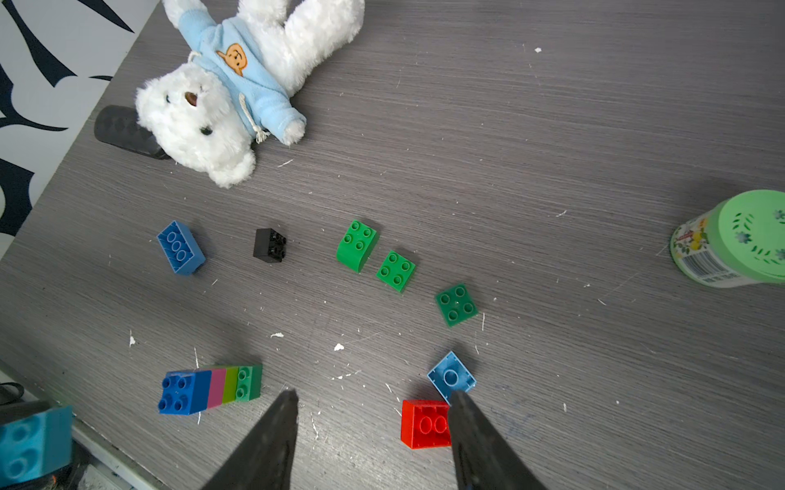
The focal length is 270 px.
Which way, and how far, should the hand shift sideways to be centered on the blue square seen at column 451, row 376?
right by 65 mm

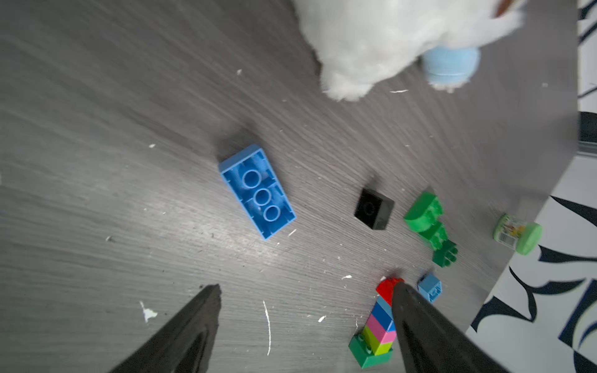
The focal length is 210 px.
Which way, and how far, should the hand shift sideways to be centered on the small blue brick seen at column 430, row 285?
right by 210 mm

